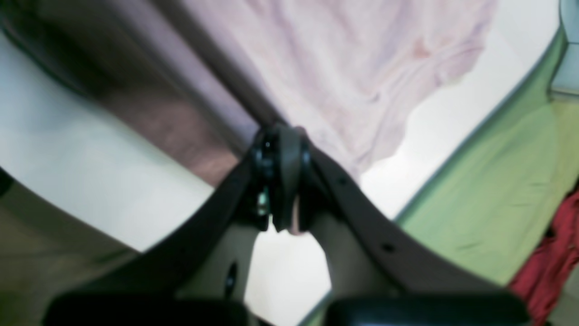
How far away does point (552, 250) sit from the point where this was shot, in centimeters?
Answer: Point (552, 250) sits about 51.8 centimeters away.
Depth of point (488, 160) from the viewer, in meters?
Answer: Around 0.313 meters.
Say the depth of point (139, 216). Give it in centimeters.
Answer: I'd say 16.0 centimeters.
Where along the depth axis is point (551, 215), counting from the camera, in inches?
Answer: Around 18.5 inches.
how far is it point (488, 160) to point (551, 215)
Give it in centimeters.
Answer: About 31.3 centimeters apart.
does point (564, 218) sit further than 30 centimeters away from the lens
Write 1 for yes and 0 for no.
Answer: 1
